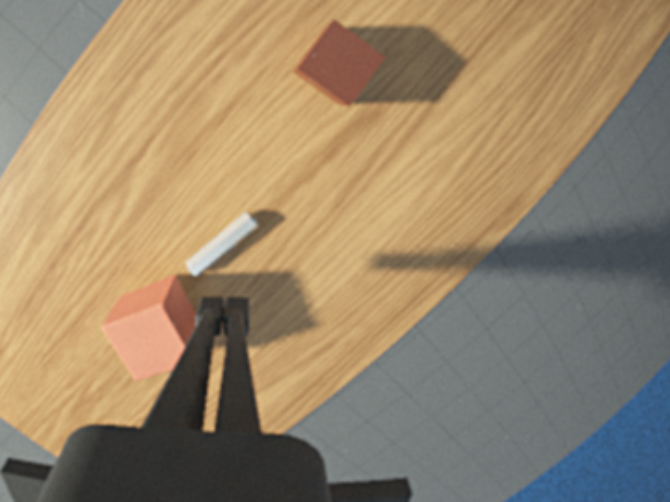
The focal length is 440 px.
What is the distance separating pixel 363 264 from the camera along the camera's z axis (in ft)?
0.72

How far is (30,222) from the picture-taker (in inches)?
7.14

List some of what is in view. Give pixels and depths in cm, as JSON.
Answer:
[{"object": "cube", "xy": [151, 328], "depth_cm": 17.7}]

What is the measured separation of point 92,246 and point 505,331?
0.24 metres

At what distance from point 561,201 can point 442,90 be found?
9.6 centimetres

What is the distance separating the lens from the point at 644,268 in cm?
25.9

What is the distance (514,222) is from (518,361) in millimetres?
95

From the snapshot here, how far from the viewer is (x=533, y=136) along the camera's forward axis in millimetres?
211

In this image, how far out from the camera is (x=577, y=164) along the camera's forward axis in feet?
0.73

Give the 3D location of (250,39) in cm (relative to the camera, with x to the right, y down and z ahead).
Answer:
(-3.3, -9.2, 17.3)

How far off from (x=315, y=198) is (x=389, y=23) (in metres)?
0.09

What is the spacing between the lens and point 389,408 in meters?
0.26

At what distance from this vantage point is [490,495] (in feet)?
1.03

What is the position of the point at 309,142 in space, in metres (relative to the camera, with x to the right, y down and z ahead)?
(-0.010, -0.049, 0.194)

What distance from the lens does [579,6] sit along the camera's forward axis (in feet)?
0.62
